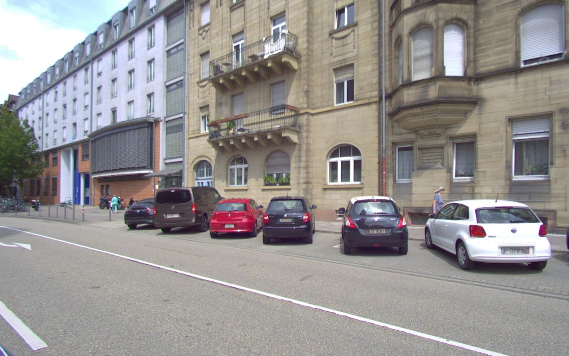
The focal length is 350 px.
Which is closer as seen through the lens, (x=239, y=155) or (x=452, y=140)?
(x=452, y=140)

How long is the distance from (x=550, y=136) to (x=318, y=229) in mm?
8656

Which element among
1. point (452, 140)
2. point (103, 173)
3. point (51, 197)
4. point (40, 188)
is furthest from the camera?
point (40, 188)

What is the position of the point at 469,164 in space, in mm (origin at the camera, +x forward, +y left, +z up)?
(13408, -7118, 496)

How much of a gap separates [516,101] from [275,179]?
1127 centimetres

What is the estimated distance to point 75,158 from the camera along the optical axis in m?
45.2

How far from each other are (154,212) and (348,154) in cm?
922

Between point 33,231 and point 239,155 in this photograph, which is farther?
point 239,155

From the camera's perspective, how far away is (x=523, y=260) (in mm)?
6796

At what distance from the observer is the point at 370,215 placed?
29.5ft

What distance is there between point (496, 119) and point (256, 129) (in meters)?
11.8

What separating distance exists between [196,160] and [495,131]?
59.7 ft

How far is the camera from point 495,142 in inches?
482

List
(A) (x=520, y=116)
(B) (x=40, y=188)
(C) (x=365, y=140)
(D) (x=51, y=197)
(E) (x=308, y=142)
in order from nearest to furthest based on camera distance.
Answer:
1. (A) (x=520, y=116)
2. (C) (x=365, y=140)
3. (E) (x=308, y=142)
4. (D) (x=51, y=197)
5. (B) (x=40, y=188)

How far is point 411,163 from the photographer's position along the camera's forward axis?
14.6m

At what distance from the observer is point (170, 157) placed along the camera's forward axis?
27.7 metres

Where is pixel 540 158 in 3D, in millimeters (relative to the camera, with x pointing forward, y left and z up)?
(11959, -8822, 631)

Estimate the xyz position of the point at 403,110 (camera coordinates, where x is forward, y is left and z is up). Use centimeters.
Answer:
(1348, -459, 253)

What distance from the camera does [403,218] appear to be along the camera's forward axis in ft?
29.4

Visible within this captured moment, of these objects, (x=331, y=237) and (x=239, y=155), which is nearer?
(x=331, y=237)

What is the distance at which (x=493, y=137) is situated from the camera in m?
12.3

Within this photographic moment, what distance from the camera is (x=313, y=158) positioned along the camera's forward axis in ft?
57.9

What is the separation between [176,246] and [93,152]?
28859mm
